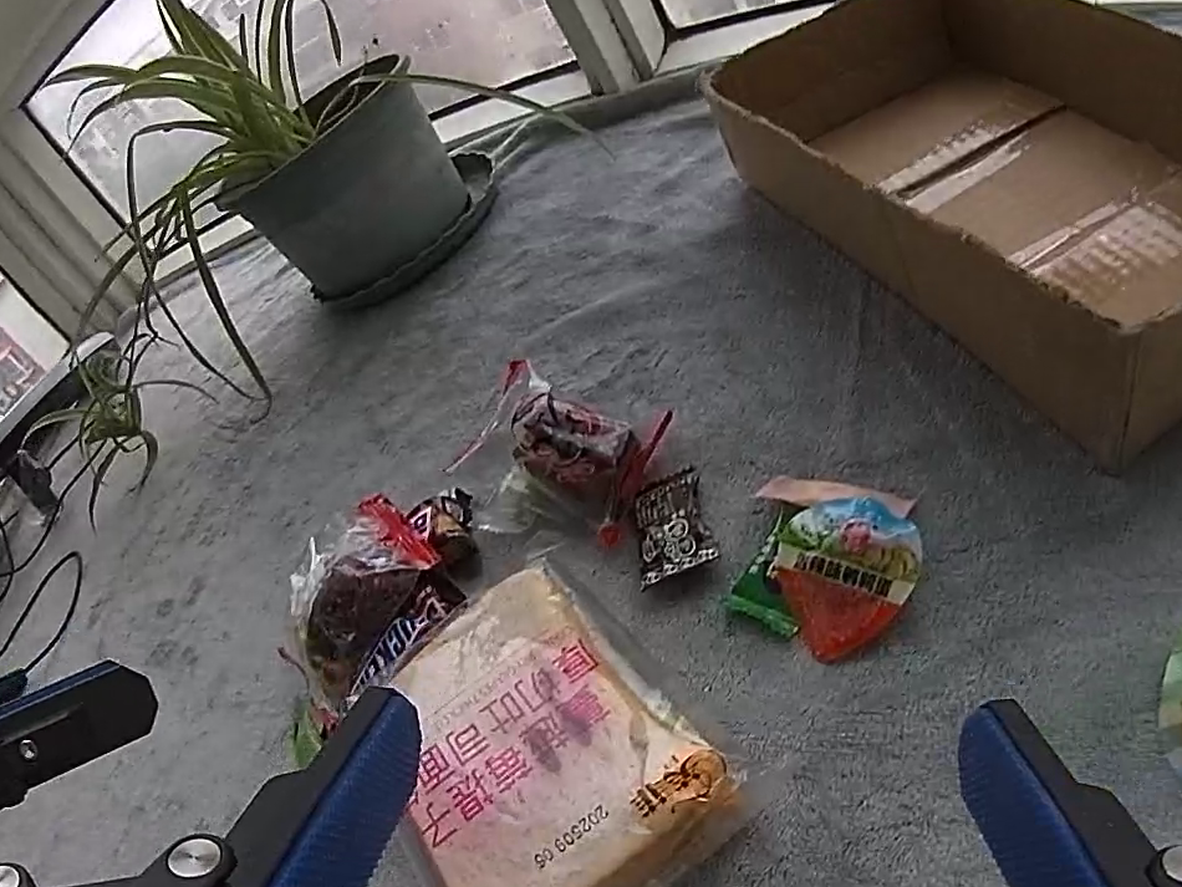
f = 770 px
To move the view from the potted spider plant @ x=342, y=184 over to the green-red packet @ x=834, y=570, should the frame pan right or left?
right
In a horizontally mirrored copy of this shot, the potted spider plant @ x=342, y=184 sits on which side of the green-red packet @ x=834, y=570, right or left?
right
